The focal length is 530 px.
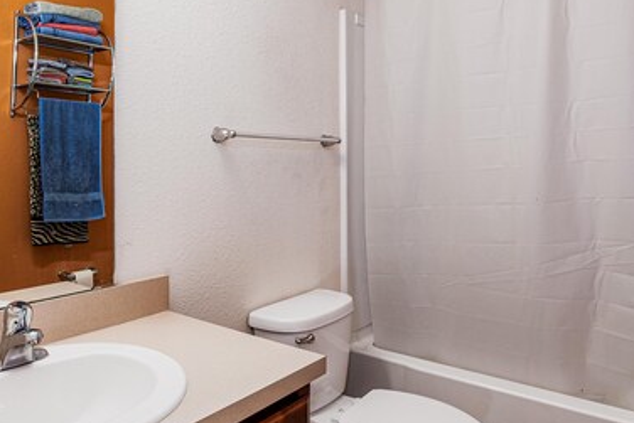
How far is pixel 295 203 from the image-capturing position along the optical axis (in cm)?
191

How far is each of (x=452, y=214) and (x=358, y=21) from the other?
88 cm

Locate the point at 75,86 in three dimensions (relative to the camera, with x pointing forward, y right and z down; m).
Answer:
(1.24, -0.59, -0.30)

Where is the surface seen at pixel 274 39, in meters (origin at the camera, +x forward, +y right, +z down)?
(1.76, -0.15, -0.59)

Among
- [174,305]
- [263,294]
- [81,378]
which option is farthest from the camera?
[263,294]

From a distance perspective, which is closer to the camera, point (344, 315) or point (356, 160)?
point (344, 315)

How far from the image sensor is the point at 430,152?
196cm

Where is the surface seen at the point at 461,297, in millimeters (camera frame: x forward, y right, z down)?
(1959, 519, 306)

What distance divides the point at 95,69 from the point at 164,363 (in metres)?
0.73

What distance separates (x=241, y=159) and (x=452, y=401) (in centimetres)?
113

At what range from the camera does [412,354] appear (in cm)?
210

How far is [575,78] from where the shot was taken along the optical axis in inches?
66.4

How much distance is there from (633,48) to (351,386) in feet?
5.12

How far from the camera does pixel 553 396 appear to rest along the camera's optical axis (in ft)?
5.84

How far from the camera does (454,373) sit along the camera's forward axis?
1.96m

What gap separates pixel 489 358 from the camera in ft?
6.33

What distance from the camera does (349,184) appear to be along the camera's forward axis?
2.17 meters

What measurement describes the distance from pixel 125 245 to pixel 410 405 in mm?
1001

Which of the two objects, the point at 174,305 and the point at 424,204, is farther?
the point at 424,204

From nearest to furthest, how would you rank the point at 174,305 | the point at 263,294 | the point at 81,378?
1. the point at 81,378
2. the point at 174,305
3. the point at 263,294

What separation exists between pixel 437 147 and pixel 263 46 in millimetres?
732

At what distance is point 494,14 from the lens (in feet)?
5.89

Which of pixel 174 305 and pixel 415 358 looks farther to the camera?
pixel 415 358
